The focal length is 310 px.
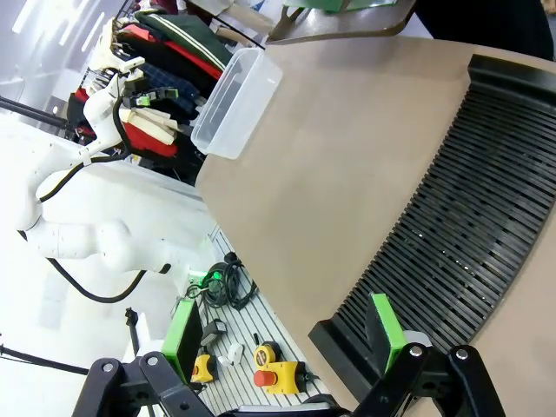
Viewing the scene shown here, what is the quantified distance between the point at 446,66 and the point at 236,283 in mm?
790

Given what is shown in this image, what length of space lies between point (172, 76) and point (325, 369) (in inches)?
70.86

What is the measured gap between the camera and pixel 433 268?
13.81 inches

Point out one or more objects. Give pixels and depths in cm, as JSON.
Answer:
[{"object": "rack", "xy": [470, 217], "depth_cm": 33.0}]

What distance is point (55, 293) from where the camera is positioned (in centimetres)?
180.8

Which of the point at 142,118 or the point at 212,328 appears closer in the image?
the point at 212,328

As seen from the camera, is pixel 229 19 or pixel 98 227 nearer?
pixel 98 227

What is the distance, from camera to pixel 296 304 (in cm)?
53.0

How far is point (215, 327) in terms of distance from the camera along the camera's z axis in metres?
0.901

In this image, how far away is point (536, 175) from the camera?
271 mm

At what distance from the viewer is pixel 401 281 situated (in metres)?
0.382

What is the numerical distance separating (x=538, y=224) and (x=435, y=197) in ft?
0.475

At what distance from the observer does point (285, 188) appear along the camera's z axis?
2.154 feet

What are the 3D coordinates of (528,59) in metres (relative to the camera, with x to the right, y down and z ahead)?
(0.360, -0.224, 0.304)

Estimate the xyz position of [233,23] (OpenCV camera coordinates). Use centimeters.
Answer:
(-48.4, -204.7, 290.1)

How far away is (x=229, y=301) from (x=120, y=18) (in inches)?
73.58

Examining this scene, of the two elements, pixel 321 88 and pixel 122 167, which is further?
pixel 122 167

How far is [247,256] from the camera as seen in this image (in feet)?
2.272
